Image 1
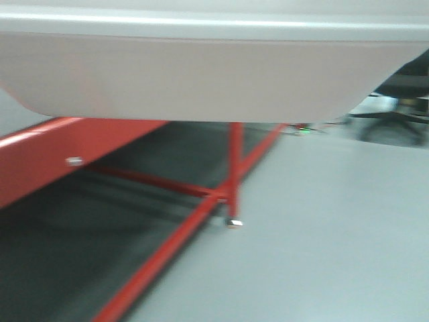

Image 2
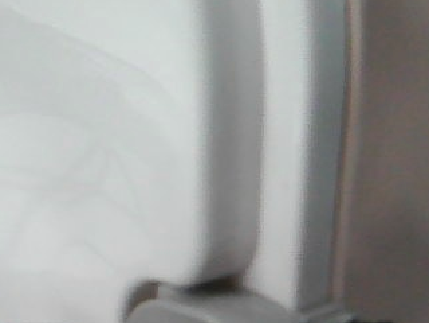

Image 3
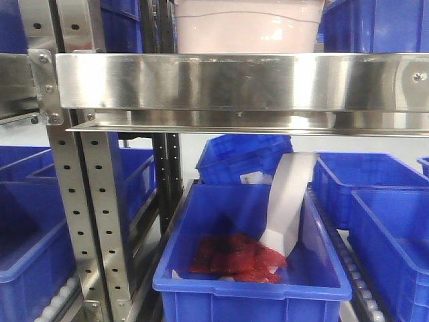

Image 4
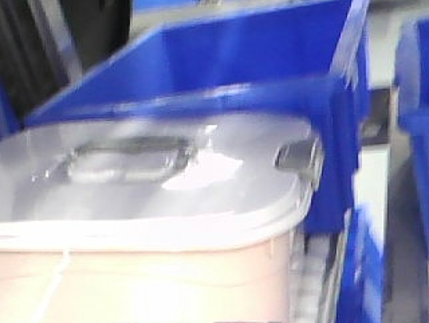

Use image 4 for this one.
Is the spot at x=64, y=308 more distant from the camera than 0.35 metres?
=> yes
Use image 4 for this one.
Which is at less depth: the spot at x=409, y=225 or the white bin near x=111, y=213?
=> white bin near x=111, y=213
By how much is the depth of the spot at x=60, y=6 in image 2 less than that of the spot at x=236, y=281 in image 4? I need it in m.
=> 0.356
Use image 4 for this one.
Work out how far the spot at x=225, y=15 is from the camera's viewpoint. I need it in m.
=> 1.061
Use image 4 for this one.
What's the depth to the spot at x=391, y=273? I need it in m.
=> 0.616
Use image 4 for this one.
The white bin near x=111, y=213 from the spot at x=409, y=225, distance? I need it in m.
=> 0.333
